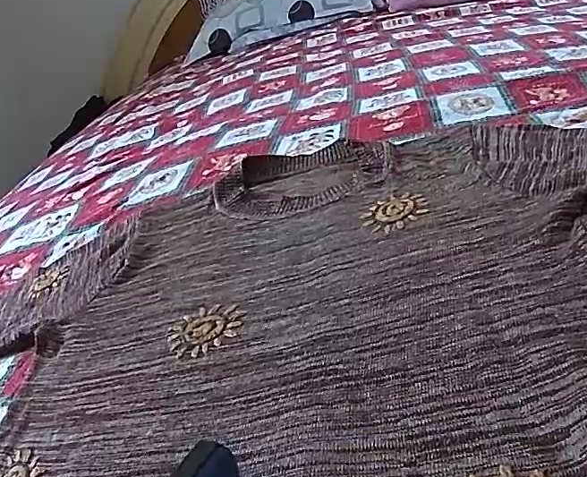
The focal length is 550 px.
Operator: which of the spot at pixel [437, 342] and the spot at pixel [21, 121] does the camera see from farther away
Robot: The spot at pixel [21, 121]
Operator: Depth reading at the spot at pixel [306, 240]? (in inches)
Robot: About 16.6 inches
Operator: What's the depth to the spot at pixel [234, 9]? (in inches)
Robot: About 65.5 inches
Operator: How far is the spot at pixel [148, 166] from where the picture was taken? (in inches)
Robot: About 29.7 inches
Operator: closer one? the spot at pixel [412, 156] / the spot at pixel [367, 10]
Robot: The spot at pixel [412, 156]
